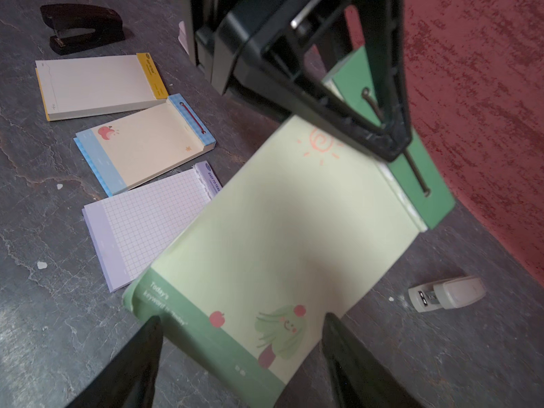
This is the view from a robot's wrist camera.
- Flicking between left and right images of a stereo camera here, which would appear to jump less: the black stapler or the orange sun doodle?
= the black stapler
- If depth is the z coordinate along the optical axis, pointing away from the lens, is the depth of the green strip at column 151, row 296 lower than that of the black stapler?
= yes
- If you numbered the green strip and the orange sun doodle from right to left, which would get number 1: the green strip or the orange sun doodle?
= the orange sun doodle
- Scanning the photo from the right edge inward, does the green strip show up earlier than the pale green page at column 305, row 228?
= no
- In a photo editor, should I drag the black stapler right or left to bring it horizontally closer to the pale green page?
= right
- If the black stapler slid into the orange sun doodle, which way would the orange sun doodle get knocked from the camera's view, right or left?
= right
